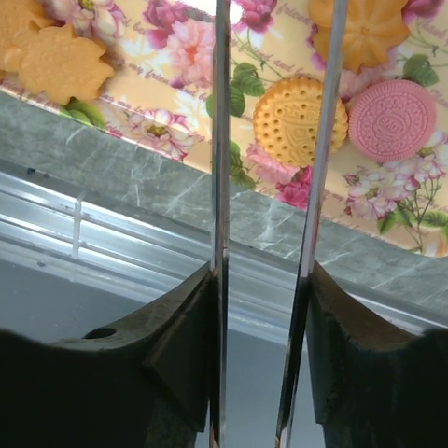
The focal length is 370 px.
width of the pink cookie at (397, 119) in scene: 0.043 meters
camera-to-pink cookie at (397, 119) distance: 0.185 meters
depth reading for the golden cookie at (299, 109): 0.181 meters
